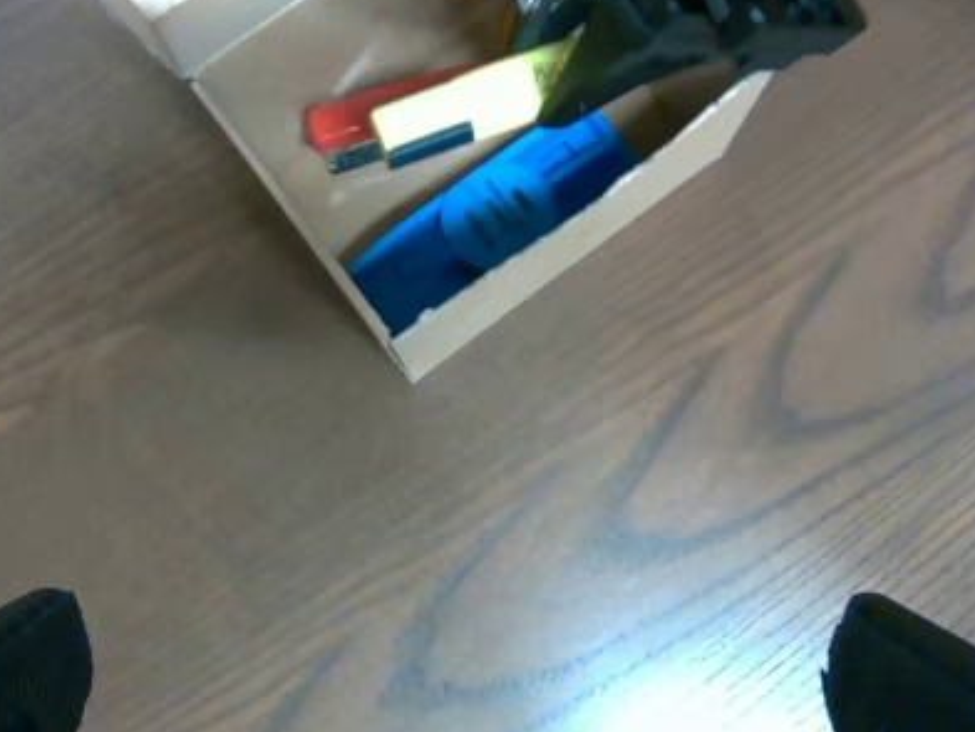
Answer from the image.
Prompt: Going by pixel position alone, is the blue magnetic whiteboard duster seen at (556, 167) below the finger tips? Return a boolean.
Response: False

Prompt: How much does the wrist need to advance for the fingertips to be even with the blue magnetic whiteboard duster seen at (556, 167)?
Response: About 30.5 cm

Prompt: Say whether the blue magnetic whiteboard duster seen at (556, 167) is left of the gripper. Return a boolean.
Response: False

